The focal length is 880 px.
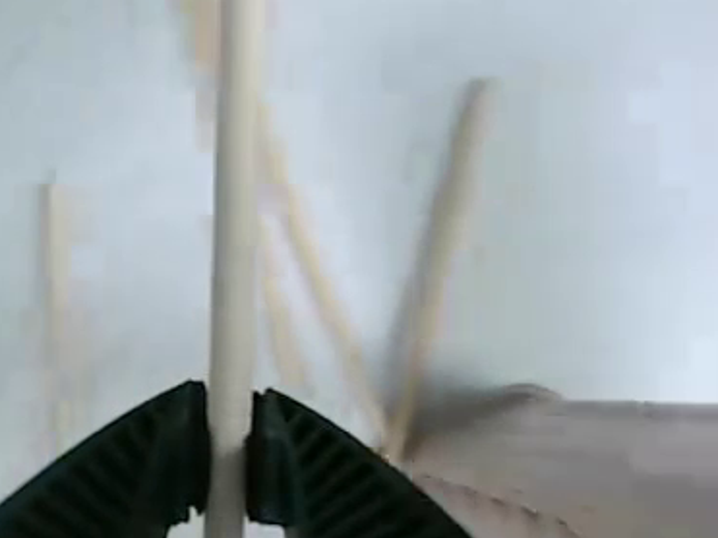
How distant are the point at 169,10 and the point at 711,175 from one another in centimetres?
19.9

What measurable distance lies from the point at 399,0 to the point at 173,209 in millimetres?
106

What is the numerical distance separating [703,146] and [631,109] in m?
0.030

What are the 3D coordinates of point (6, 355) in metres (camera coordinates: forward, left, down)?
(0.254, 0.105, 0.026)

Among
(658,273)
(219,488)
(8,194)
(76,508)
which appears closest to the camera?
(76,508)

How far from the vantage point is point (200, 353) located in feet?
0.894

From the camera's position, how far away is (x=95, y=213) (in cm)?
26.7

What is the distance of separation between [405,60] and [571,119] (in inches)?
2.47

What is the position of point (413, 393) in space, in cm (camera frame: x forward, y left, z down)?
(29.2, -1.8, 4.1)

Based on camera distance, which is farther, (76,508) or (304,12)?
(304,12)

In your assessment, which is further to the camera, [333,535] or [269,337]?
[269,337]

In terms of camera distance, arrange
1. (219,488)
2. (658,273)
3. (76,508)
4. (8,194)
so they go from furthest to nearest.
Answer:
(658,273), (8,194), (219,488), (76,508)

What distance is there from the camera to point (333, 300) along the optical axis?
28.8 centimetres

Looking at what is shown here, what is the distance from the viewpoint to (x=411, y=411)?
291 millimetres

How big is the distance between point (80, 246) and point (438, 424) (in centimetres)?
12.9

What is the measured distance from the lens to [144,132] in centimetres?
27.5

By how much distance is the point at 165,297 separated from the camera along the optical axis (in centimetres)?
27.1

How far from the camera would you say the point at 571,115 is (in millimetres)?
321

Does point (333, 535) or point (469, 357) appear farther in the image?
point (469, 357)

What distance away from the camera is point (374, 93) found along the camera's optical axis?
0.300 m

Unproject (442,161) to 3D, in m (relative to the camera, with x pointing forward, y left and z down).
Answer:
(0.305, -0.028, -0.036)

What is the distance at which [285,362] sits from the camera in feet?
0.920

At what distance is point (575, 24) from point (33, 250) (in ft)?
0.664
